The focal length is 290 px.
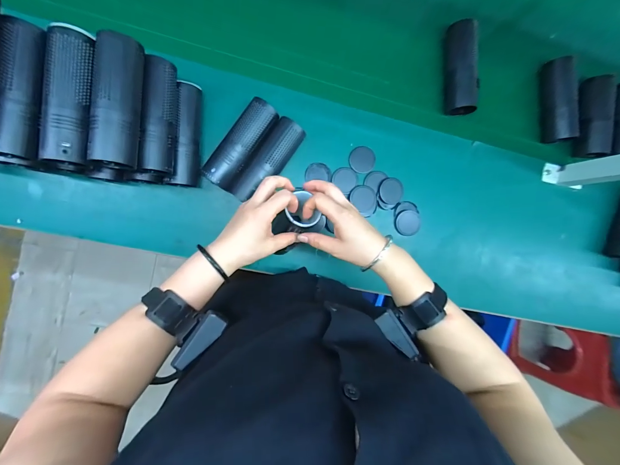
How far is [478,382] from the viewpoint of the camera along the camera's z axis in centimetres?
31.7

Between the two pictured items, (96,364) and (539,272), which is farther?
(539,272)

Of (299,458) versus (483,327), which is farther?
(483,327)

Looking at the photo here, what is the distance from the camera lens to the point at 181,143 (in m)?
0.469

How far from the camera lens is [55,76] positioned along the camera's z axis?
355 millimetres

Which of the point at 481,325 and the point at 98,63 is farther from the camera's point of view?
the point at 481,325

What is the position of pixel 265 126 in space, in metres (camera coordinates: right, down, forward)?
(-0.075, -0.179, 0.487)

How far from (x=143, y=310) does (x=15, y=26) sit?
1.246 ft

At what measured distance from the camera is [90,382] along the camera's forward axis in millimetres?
271

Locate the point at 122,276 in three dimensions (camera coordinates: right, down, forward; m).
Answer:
(-0.814, 0.189, 1.247)

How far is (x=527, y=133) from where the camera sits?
2.147 feet

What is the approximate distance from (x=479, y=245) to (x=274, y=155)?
464 mm

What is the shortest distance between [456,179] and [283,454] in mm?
611

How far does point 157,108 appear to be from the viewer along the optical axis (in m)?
0.418

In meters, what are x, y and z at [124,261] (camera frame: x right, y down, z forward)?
(-0.800, 0.127, 1.244)

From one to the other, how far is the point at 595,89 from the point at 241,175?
783 mm

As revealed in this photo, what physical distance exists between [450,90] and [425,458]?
61.8 centimetres

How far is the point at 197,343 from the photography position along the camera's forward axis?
317mm

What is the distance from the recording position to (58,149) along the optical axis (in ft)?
1.157

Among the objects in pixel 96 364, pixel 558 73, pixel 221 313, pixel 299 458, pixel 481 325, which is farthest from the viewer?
pixel 481 325

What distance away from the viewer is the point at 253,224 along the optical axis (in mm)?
350

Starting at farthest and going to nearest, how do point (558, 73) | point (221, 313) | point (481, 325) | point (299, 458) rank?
point (481, 325) > point (558, 73) > point (221, 313) > point (299, 458)

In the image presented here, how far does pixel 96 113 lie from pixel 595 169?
0.854m
